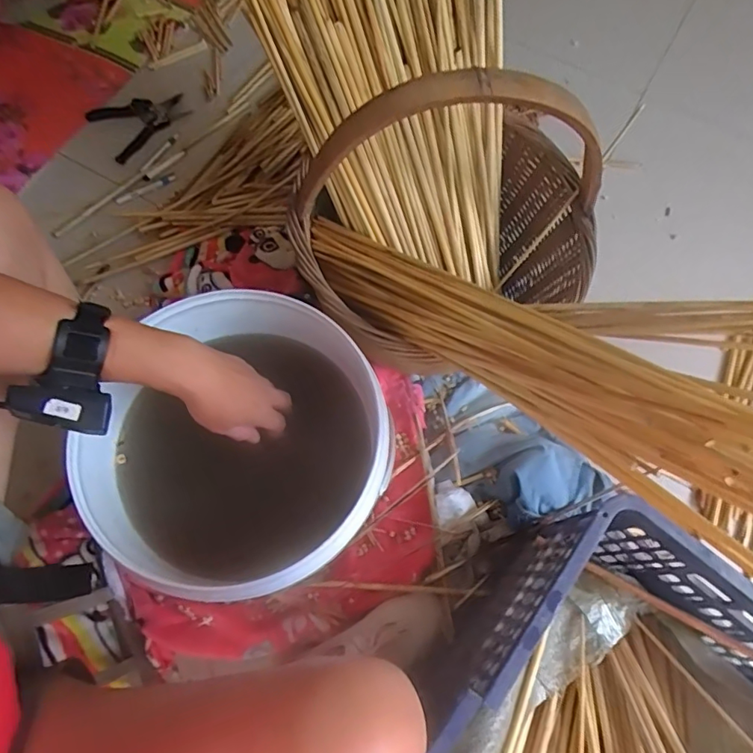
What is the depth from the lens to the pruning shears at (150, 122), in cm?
105.5
